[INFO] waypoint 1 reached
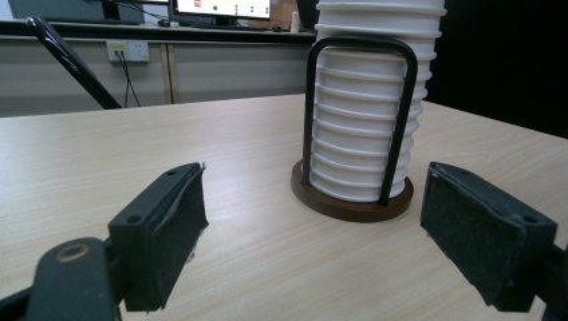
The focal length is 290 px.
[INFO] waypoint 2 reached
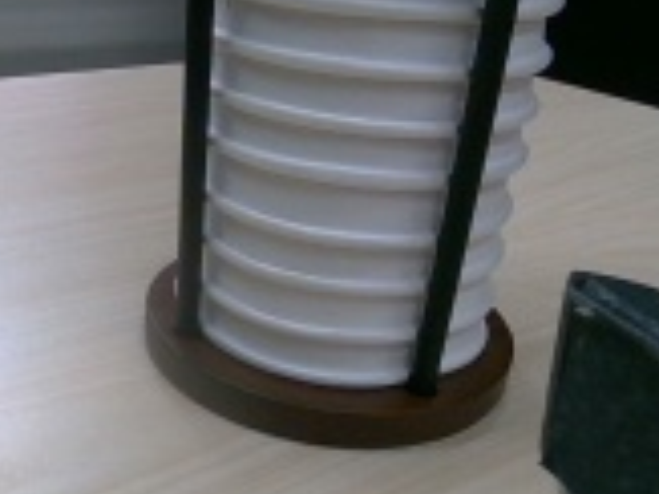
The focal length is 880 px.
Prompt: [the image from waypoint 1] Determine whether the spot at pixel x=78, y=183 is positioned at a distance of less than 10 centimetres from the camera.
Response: No

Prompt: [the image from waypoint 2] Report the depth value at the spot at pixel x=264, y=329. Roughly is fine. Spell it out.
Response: Twenty-three centimetres

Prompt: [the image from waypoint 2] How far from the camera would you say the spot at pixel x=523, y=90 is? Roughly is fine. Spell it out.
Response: Twenty-two centimetres

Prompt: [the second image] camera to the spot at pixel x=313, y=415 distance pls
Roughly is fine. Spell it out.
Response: Twenty-two centimetres

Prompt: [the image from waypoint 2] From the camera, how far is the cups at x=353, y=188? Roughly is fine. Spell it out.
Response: Twenty-one centimetres

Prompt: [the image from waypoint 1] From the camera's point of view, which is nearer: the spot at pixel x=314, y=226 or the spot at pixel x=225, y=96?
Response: The spot at pixel x=314, y=226

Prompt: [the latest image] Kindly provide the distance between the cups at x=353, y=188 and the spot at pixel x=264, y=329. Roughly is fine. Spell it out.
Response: Five centimetres

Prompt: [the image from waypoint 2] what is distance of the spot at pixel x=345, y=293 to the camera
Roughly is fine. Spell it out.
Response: Twenty-two centimetres

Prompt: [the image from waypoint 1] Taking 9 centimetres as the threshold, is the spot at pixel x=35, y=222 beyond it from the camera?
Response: Yes

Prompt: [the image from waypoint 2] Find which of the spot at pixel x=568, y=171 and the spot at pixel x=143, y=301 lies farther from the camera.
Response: The spot at pixel x=568, y=171

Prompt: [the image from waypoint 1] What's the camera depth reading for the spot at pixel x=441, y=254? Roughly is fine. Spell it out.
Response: Nineteen centimetres

